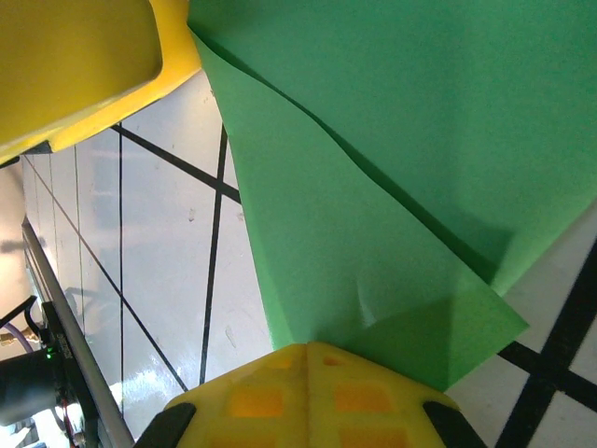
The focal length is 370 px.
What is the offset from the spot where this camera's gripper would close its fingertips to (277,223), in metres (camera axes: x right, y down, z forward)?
(-0.007, -0.036, 0.003)

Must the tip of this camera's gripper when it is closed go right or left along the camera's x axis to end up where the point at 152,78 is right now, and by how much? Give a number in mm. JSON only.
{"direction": "left", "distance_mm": 29}

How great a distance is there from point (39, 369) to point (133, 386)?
0.684ft

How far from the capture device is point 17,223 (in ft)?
1.896

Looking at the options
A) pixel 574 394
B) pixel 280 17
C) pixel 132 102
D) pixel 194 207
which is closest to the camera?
pixel 574 394

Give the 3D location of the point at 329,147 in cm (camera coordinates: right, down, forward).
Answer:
(0.7, -1.7, 8.0)

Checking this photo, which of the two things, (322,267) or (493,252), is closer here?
(493,252)

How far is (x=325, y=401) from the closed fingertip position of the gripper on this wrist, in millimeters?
30

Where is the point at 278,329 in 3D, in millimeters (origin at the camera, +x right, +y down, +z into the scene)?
(-6, 29, 104)

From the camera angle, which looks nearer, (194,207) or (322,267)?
(322,267)

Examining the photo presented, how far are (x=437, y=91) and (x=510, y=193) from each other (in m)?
0.021

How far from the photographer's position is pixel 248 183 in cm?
10.3

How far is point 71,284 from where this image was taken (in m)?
0.342

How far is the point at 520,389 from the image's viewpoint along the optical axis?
6.1cm

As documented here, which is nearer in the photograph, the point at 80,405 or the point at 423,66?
the point at 423,66

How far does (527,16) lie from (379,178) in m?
0.034

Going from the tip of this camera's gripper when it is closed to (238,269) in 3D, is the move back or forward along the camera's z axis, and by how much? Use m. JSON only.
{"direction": "forward", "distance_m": 0.028}

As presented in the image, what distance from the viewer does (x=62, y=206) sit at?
330mm

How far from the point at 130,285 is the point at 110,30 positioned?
0.174m

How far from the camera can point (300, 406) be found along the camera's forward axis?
63 millimetres

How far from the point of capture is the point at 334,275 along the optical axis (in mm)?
84

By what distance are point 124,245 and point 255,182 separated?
140mm

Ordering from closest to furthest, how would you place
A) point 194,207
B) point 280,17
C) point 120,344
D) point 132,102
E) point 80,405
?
point 280,17
point 132,102
point 194,207
point 120,344
point 80,405

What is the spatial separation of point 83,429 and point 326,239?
0.368 metres

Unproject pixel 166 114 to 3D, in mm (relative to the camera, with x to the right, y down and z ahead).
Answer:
(-53, -45, 147)

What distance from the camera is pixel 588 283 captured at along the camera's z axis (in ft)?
0.172

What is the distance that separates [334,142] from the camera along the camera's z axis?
0.079m
